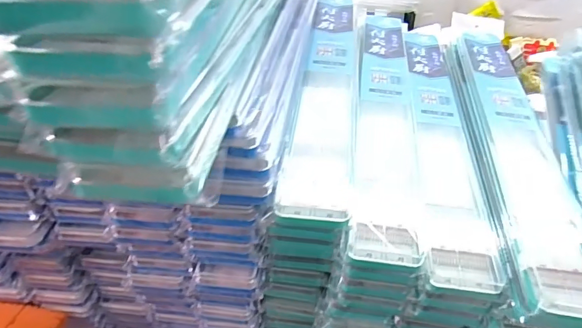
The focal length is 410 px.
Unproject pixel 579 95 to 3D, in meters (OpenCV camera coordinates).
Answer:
(0.309, -0.073, 0.405)

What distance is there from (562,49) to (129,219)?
0.52m

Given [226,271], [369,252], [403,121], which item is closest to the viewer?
[369,252]

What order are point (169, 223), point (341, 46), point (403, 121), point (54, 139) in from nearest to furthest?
point (54, 139) < point (169, 223) < point (403, 121) < point (341, 46)

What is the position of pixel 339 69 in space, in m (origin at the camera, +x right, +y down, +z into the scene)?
(0.056, -0.105, 0.446)

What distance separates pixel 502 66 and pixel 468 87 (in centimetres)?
6.9

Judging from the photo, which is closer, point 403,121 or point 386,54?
point 403,121

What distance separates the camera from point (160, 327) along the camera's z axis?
0.47 metres

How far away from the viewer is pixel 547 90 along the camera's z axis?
46.8cm

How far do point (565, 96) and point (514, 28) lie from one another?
0.44 metres

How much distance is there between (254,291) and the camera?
36.0cm

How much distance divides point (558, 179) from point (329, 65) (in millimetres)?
256

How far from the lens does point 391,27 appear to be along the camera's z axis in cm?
58.3

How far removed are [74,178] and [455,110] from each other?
1.303 ft

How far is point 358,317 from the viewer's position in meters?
0.36

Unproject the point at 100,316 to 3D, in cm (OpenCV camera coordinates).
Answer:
(-20.4, 16.4, 46.6)

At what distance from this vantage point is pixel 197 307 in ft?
1.33

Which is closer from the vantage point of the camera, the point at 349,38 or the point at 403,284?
the point at 403,284

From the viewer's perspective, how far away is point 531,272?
0.888 ft

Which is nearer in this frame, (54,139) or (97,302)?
(54,139)

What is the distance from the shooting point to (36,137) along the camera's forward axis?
0.18m

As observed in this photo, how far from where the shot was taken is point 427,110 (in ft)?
1.48

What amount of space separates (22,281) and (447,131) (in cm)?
47.6
